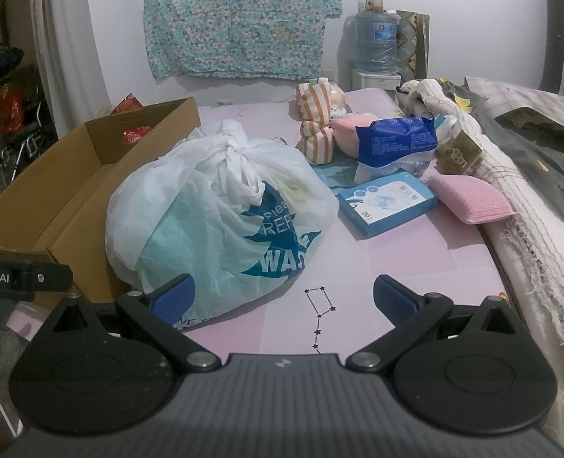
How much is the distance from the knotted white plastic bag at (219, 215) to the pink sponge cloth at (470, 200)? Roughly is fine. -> around 265 mm
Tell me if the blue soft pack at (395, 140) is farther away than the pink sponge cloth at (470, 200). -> yep
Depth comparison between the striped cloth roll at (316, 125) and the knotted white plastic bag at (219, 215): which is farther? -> the striped cloth roll
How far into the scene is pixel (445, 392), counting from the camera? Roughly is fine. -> around 43 mm
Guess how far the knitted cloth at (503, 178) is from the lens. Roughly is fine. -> around 288 mm
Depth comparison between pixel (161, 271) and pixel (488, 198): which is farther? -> pixel (488, 198)
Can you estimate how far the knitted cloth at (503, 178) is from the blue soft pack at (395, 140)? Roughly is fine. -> around 170 mm
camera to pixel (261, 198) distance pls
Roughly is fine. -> around 225 mm
